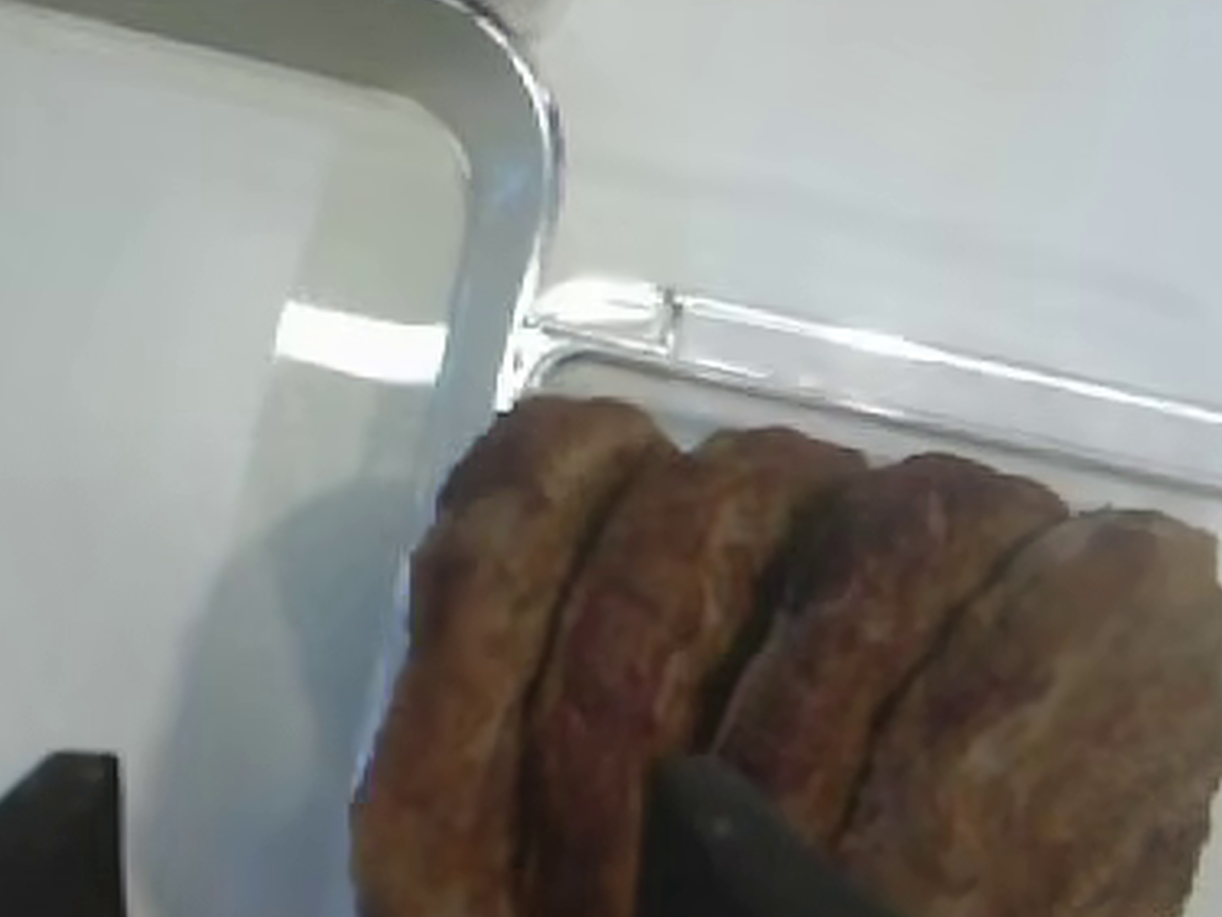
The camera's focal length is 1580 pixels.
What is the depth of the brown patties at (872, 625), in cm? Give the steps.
Physical size ≈ 2.3 cm
Endpoints: (782, 561), (925, 663)
Size in pixels = sqrt((925 - 782)^2 + (663 - 561)^2) = 176 px
Depth = focal length * physical size / size in pixels = 1580 * 2.3 / 176 = 20.6 cm
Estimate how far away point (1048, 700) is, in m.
0.204
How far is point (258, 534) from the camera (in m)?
0.259
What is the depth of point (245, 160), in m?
0.265
